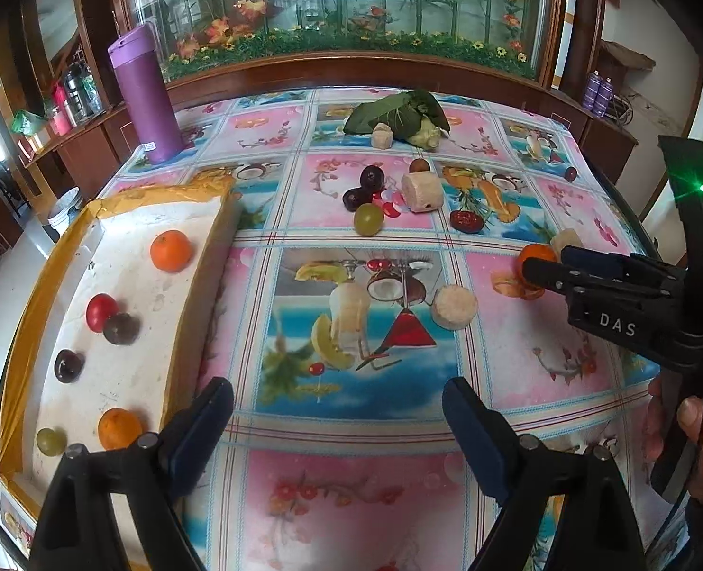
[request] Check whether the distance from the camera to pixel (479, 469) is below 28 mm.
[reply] No.
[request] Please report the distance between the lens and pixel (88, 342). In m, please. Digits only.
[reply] 0.167
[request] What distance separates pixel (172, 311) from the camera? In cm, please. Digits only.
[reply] 18.7
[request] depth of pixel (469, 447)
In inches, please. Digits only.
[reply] 3.1
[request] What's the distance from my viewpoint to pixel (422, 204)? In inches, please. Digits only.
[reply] 9.1
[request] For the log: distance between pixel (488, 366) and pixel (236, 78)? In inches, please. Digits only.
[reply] 50.7
